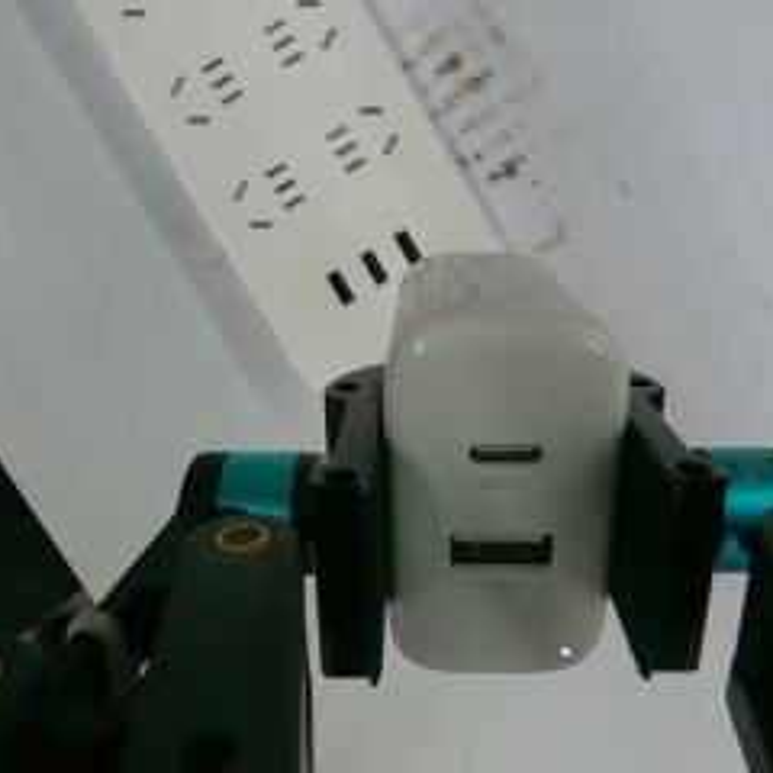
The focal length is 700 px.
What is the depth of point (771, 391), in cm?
28.5
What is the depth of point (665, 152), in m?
0.275
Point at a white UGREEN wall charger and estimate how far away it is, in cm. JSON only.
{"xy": [507, 375], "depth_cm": 8.8}
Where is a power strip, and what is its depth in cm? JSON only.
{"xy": [265, 85], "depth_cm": 24.5}
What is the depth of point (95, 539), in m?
0.293
